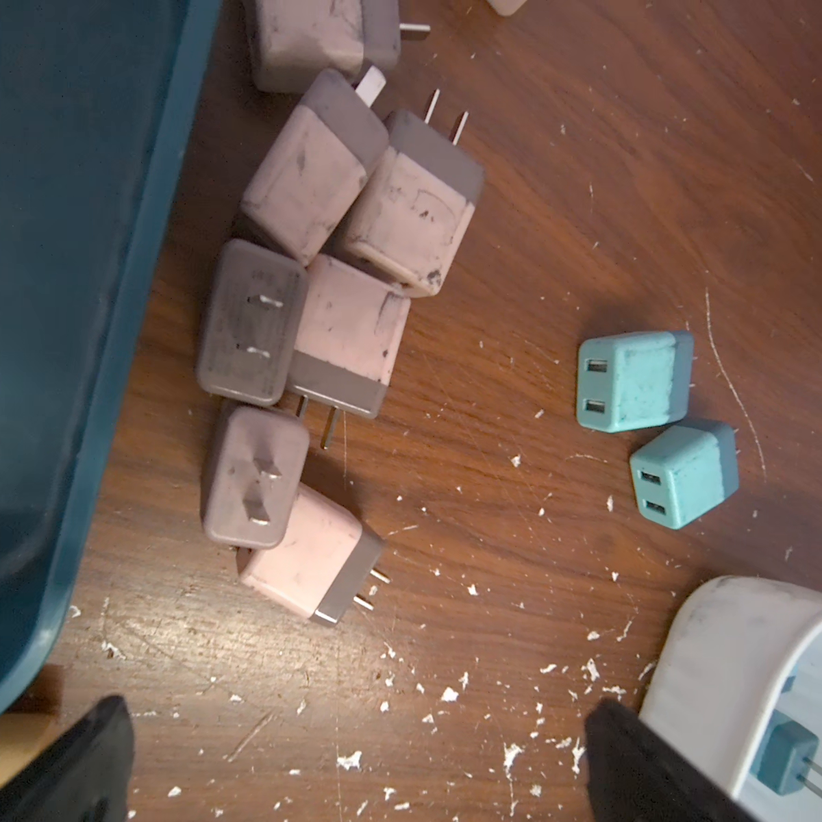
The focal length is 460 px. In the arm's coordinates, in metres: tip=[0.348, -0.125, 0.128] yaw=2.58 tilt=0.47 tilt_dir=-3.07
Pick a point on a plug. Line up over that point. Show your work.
Plug: at (313, 572)
Where the gripper would land: (280, 555)
Offset right in the image ~ 0.016 m
Offset up in the image ~ -0.017 m
Image right, in the arm's axes = (cos(yaw), sin(yaw)) = (cos(2.58), sin(2.58)) = (-0.846, 0.533)
Image up, in the arm's axes = (-sin(yaw), cos(yaw)) = (-0.533, -0.846)
Move = offset right * image right + offset up * image up = 0.016 * (-0.846, 0.533) + (-0.017) * (-0.533, -0.846) = (-0.004, 0.023) m
New position = tip + move = (0.348, -0.125) + (-0.004, 0.023) = (0.344, -0.102) m
Length of the move = sqrt((-0.004)**2 + 0.023**2) = 0.023 m
Lined up to begin with (within 0.02 m)? 0.023 >= 0.02, so no
